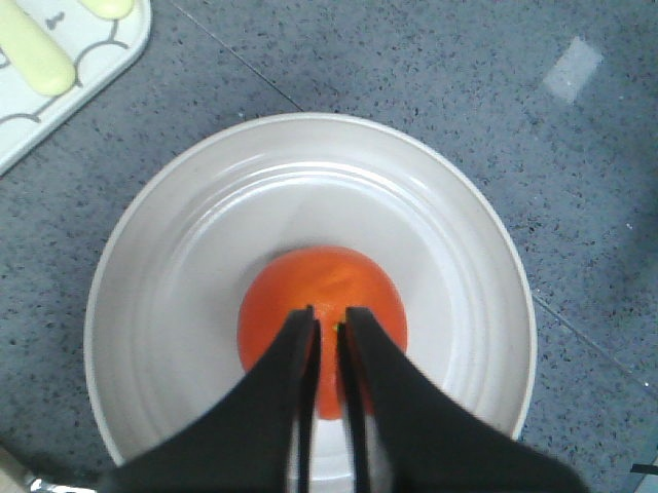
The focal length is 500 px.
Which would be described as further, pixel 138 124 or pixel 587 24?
pixel 587 24

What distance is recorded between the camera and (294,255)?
8.08 inches

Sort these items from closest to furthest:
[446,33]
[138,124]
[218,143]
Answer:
1. [218,143]
2. [138,124]
3. [446,33]

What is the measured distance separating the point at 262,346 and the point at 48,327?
0.340 feet

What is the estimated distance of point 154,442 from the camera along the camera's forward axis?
0.713ft

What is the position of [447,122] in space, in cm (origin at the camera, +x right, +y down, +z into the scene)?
(6.5, -5.6, 27.9)

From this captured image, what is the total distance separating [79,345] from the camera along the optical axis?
0.726ft

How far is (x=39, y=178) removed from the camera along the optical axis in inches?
9.19

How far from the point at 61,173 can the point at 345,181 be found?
0.134m

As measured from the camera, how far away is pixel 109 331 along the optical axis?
22.4cm

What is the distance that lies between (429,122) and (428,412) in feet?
0.731

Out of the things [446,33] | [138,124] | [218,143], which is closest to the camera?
[218,143]

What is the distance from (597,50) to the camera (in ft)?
1.004

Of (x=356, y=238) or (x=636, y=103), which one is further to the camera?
(x=636, y=103)

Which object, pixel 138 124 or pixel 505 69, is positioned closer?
pixel 138 124

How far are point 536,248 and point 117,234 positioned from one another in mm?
210

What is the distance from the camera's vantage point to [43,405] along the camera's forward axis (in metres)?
0.214

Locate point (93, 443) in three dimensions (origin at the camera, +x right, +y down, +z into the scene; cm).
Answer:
(-10.0, 9.3, 21.4)

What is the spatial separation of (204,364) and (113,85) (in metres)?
0.141

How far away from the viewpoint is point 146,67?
25.3 centimetres

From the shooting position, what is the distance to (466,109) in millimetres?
282

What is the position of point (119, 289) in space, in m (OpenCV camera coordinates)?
(-0.095, 0.030, 0.229)

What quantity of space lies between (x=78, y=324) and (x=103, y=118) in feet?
0.318
